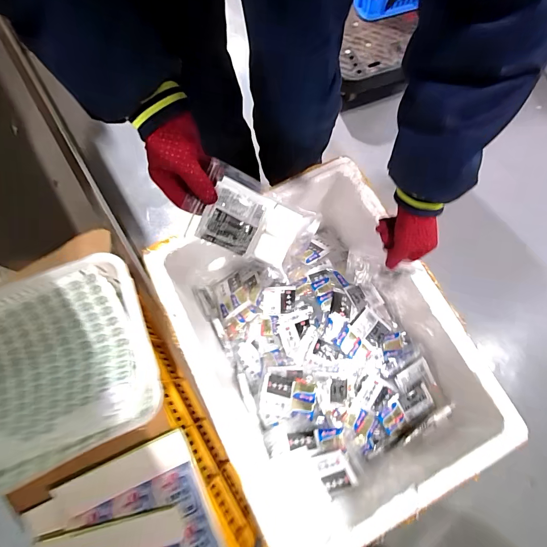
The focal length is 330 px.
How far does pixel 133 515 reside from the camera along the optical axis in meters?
0.48

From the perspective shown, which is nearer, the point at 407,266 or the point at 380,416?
the point at 407,266

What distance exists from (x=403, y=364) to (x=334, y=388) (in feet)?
0.51

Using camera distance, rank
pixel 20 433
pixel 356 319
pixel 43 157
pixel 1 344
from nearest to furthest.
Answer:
1. pixel 20 433
2. pixel 1 344
3. pixel 356 319
4. pixel 43 157

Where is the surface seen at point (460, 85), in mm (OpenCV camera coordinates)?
(169, -169, 293)

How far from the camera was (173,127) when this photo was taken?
1.214 feet

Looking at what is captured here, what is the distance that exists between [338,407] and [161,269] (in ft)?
1.45

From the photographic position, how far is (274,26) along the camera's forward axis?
47.4 cm

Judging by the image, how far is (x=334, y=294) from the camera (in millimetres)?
748

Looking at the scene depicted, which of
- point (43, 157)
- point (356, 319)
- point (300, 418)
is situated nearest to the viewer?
point (300, 418)

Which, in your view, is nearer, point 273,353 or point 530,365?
point 273,353

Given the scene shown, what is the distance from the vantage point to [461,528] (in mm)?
691

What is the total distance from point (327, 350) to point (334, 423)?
146 mm

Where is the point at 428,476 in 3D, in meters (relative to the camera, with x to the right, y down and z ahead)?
(0.245, 0.319, 0.497)

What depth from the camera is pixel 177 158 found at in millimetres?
375

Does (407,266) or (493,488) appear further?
(493,488)

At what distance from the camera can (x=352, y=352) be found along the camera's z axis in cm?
68.1

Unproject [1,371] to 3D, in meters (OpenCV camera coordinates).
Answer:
(-0.417, 0.153, 0.540)

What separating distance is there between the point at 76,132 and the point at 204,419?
0.89 metres

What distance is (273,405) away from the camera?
683 mm

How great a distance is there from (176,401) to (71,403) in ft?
0.61

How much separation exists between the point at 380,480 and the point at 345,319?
1.013 feet

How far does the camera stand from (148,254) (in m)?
0.63
